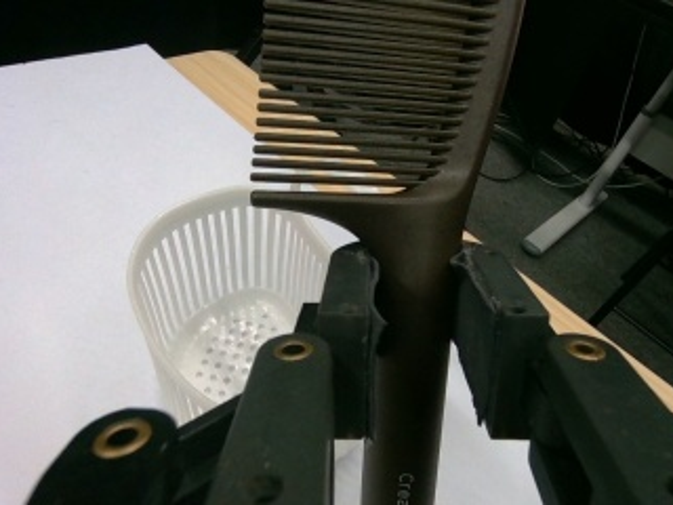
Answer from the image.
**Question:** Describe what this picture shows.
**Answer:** A black gripper holds a dark brown comb upright in front of a white plastic basket on a table with a white covering.

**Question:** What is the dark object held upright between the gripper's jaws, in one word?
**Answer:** Comb

**Question:** checking depth order, the basket near (223, 293) or the point at (133, 152) nearer the camera?
**Answer:** the basket near (223, 293)

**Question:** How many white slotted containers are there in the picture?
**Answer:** There is one white slotted container.

**Question:** Next, the distance between the comb near (394, 104) and the basket near (223, 293). (Unit: centimetres)
**Answer:** 23.2 cm

**Question:** What depth would a depth sensor at the camera report for the point at (194, 337)? (Unit: centimetres)
**Answer:** 28.6 cm

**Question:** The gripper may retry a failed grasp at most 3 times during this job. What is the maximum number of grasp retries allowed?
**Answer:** 3 retries

**Question:** Find the distance between the comb near (394, 104) and the camera. (Unit: centimetres)
**Answer:** 8.3 cm

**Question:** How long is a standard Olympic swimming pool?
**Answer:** 50 metres

